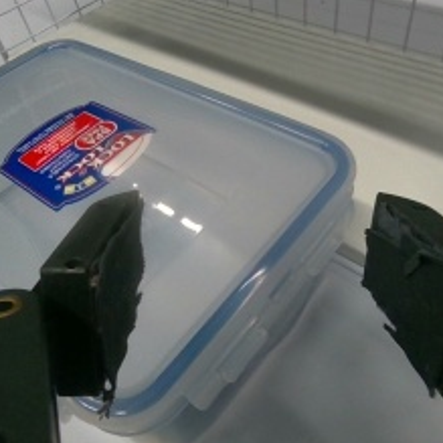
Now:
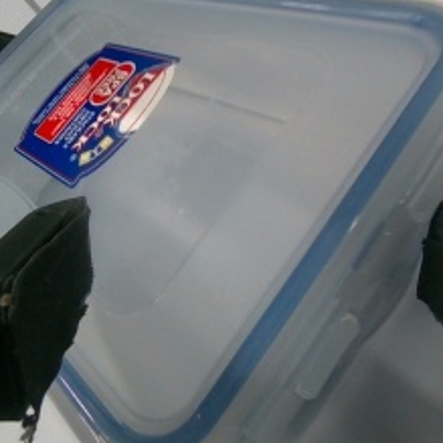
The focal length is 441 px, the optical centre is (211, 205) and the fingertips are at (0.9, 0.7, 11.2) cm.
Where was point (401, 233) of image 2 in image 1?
[300, 280]
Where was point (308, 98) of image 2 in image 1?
[246, 182]
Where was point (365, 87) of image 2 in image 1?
[286, 182]
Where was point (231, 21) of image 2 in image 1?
[196, 112]
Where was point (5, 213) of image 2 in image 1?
out of view
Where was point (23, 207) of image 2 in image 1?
[7, 220]
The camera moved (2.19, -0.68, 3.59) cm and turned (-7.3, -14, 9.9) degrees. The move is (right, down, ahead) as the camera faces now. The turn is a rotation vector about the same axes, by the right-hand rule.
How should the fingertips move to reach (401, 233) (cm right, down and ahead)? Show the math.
In image 1: (300, 280)
Lens distortion: small
With the camera's turn undone = (300, 280) rotated by (7.3, 14, -9.9) degrees = (426, 200)
Disparity in y = 200 - 233 = -33 px
Pixels from centre = 200 - 205 = -5 px
Depth = (focal length · move down - pixels from centre · move ahead) / disparity = (441 · (-0.68) - (-5) · 3.59) / (-33) = (-299.88 - (-17.95)) / (-33) = -281.93 / (-33) = 8.5 cm
Right of the camera = (x - centre x) · depth / focal length = (401 - 211) · 8.5 / 441 = 3.7 cm
Down from the camera = (y - centre y) · depth / focal length = (233 - 205) · 8.5 / 441 = 0.5 cm
From the fingertips = (right, down, depth) - fingertips = (3.7, 0.5, 8.5) - (0.9, 0.7, 11.2) = (2.8, -0.2, -2.7) cm
Is that point where the fingertips would close? maybe
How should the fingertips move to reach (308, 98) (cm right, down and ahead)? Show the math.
In image 1: (246, 182)
Lens distortion: small
With the camera's turn undone = (246, 182) rotated by (7.3, 14, -9.9) degrees = (350, 106)
Disparity in x = 350 - 308 = 42 px
Pixels from centre = 350 - 211 = 139 px
Depth = (focal length · move right - pixels from centre · move ahead) / disparity = (441 · 2.19 - 139 · 3.59) / 42 = (965.79 - 499.01) / 42 = 466.78 / 42 = 11.1 cm
Right of the camera = (x - centre x) · depth / focal length = (308 - 211) · 11.1 / 441 = 2.4 cm
Down from the camera = (y - centre y) · depth / focal length = (98 - 205) · 11.1 / 441 = -2.7 cm
From the fingertips = (right, down, depth) - fingertips = (2.4, -2.7, 11.1) - (0.9, 0.7, 11.2) = (1.5, -3.4, -0.1) cm
Is that point where the fingertips would close? no
